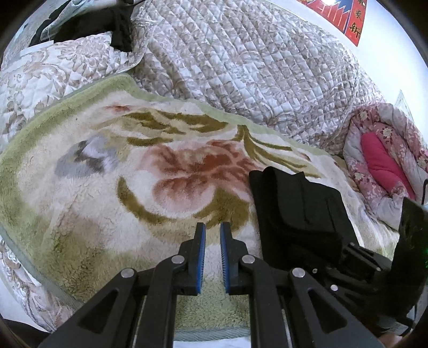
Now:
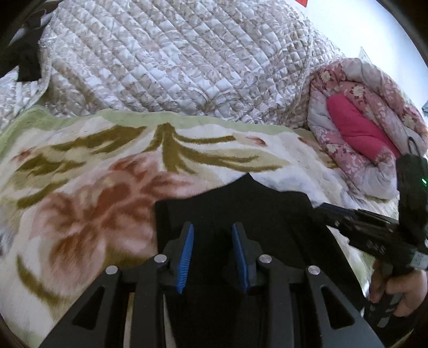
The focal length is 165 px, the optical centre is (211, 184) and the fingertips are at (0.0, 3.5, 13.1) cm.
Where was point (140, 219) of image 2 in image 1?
[239, 179]
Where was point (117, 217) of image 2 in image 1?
[225, 173]
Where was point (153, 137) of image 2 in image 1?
[237, 132]
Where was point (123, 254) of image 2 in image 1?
[231, 196]
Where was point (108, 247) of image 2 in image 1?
[217, 190]
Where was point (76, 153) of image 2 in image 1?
[178, 124]
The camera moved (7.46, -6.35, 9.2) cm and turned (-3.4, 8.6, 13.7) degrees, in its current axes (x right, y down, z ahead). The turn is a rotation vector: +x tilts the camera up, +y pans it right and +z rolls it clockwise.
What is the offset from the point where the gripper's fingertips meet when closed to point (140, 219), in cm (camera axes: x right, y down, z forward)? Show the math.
In image 1: (239, 179)
Lens distortion: too large to triangulate
Estimated depth ≈ 15.4 cm
Right of the camera ≈ -7.3 cm
Down from the camera ≈ 3.6 cm
From the fingertips = (right, down, depth) - fingertips = (-7.3, 3.6, 15.4) - (0.0, 3.5, 13.1) = (-7.3, 0.1, 2.3) cm
Would closing now pinch that exact spot? no
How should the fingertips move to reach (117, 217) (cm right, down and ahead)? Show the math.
In image 1: (225, 173)
Lens distortion: too large to triangulate
Estimated depth ≈ 14.8 cm
Right of the camera ≈ -9.7 cm
Down from the camera ≈ 3.5 cm
From the fingertips = (right, down, depth) - fingertips = (-9.7, 3.5, 14.8) - (0.0, 3.5, 13.1) = (-9.7, 0.0, 1.7) cm
Would closing now pinch that exact spot? no
